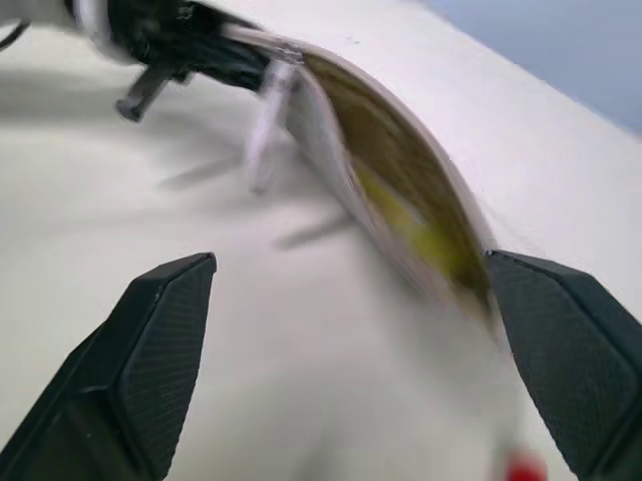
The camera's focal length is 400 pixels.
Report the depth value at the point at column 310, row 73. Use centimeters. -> approximately 19.4 centimeters
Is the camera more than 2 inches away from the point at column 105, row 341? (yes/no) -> yes
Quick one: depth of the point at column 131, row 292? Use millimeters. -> approximately 72 millimeters
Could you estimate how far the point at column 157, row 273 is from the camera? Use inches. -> approximately 3.2 inches
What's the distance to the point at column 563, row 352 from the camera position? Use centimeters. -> approximately 7.4 centimeters
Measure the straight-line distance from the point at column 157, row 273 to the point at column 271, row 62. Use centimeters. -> approximately 16.5 centimeters
